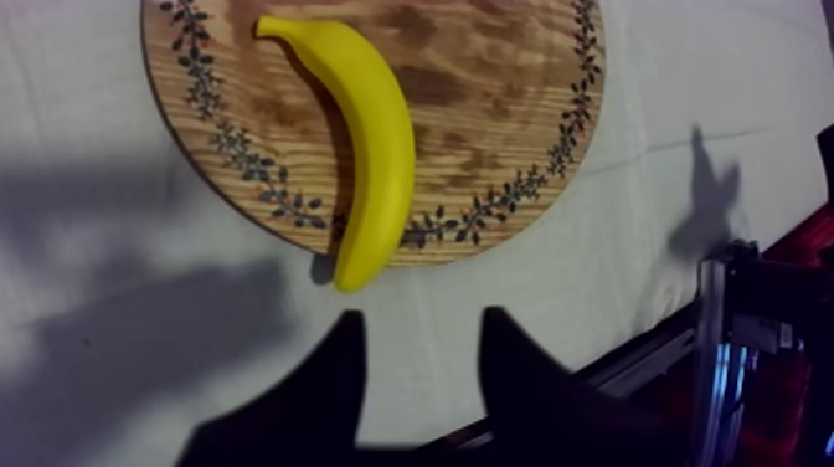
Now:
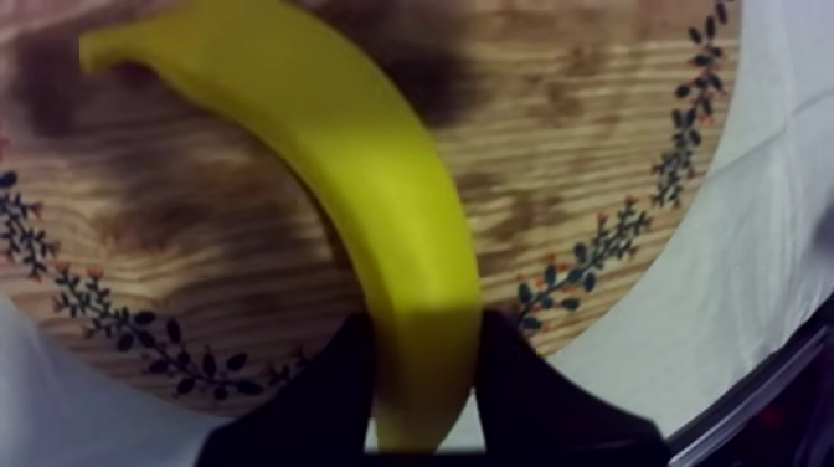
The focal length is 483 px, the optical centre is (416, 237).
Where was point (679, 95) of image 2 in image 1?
[563, 116]
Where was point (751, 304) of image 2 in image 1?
[622, 276]
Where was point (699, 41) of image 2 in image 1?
[576, 91]
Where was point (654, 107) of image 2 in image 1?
[549, 120]
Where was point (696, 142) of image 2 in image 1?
[574, 144]
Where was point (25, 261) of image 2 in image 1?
[199, 108]
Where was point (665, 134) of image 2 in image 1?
[555, 135]
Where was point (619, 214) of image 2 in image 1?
[529, 172]
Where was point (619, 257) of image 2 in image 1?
[529, 197]
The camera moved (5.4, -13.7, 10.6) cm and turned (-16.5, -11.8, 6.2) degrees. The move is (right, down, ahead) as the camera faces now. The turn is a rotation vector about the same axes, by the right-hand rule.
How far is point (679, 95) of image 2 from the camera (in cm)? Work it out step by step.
Same point in image 1: (563, 116)
Lens distortion: too large to triangulate
Estimated depth ≈ 16.3 cm
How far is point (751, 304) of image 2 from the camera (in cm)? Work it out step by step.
Same point in image 1: (622, 276)
Lens distortion: too large to triangulate
Estimated depth ≈ 23.3 cm
